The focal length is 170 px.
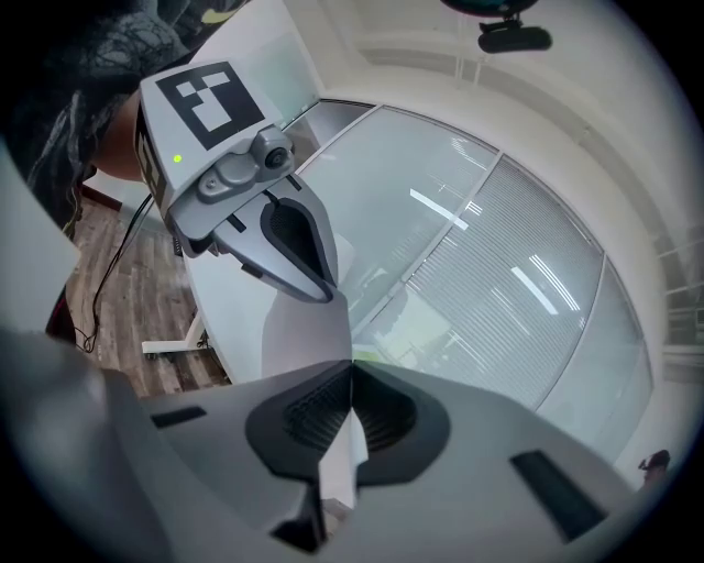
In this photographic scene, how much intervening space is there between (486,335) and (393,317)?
44.9cm

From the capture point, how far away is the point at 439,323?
0.69 metres

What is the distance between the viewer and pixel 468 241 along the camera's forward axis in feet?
2.25

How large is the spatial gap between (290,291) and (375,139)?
1.28 metres

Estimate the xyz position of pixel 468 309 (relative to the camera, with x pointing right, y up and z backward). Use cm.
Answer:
(52.8, -13.2, -65.3)

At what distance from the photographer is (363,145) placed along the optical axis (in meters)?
0.94

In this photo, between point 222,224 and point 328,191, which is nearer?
point 222,224

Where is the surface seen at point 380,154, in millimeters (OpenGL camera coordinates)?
(184, 798, -897)

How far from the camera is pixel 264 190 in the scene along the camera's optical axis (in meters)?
0.11

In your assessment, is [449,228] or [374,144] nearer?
[449,228]

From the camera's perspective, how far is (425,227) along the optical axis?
2.483 ft

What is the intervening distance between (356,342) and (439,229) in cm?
68.0

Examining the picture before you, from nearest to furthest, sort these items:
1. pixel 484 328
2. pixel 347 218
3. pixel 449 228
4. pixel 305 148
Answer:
pixel 484 328, pixel 449 228, pixel 347 218, pixel 305 148

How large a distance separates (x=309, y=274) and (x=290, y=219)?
2.02 inches

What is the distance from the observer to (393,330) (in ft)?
2.45

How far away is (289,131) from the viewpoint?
1408 mm

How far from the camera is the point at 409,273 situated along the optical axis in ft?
2.42
